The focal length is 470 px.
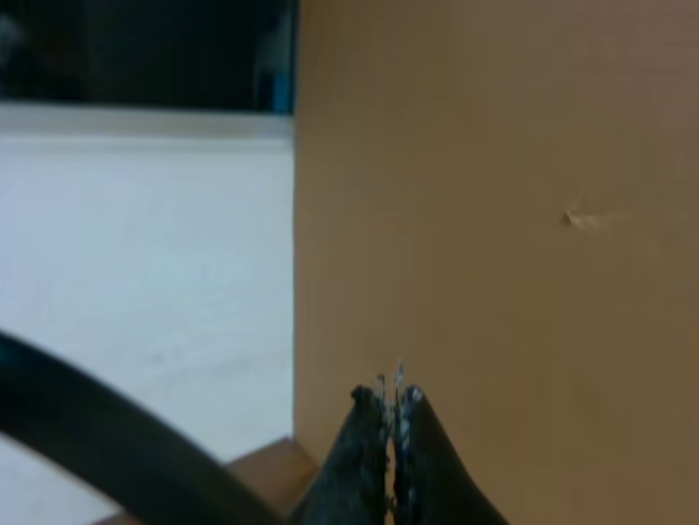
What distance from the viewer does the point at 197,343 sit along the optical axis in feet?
1.593

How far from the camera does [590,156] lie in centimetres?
25.5

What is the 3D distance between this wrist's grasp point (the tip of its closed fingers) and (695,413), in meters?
0.230

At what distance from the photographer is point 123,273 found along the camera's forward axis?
0.422m

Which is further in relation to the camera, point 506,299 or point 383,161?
point 383,161

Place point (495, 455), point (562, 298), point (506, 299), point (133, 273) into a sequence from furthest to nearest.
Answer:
point (133, 273), point (495, 455), point (506, 299), point (562, 298)

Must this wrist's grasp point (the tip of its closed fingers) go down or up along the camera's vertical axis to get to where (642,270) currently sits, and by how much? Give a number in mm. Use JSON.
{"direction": "up", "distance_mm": 30}

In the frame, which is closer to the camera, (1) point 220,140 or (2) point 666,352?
(2) point 666,352

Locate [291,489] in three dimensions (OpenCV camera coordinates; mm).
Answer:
(-63, 252, 530)

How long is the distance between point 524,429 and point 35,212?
1.294ft

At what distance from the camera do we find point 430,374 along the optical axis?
389 mm

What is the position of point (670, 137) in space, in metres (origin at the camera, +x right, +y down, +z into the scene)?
(0.160, -0.062, 0.223)

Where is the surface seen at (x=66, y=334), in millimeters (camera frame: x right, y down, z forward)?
(-235, 60, 407)

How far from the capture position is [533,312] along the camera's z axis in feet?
0.987

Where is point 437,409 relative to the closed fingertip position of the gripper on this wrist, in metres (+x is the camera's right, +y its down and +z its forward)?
(0.068, 0.087, 0.294)

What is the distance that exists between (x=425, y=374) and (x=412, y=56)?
0.820ft

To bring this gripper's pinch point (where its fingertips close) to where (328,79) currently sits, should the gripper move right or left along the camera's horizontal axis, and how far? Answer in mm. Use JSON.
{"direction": "left", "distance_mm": 24}

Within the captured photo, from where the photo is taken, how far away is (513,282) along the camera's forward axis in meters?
0.310

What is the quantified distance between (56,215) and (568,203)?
372mm

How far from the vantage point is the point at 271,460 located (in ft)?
1.871

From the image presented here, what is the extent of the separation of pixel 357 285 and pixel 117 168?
0.738ft

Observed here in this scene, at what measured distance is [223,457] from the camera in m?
0.552

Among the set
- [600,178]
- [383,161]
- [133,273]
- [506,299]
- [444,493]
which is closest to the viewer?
[444,493]

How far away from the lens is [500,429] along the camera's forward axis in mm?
340

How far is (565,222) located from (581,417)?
0.124m

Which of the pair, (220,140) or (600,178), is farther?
(220,140)

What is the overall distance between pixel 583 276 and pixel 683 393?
0.079 meters
